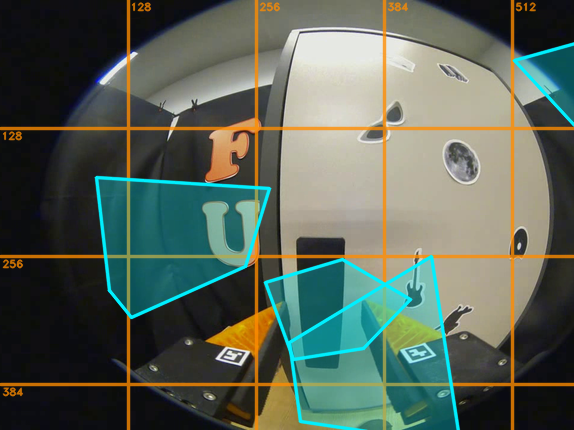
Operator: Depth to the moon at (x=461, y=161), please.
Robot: approximately 11.2 cm
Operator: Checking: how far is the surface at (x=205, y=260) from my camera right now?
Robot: approximately 79.2 cm
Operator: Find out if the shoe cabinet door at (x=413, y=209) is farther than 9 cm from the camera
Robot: yes
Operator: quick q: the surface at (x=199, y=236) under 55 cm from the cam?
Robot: no
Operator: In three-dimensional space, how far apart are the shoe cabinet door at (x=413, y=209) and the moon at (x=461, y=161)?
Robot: approximately 7.2 cm
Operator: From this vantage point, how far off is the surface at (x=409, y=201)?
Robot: approximately 12.8 cm
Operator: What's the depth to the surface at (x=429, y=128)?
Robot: approximately 12.0 cm
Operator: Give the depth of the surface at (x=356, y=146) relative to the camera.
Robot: approximately 13.7 cm
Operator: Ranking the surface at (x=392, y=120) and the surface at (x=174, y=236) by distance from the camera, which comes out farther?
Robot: the surface at (x=174, y=236)
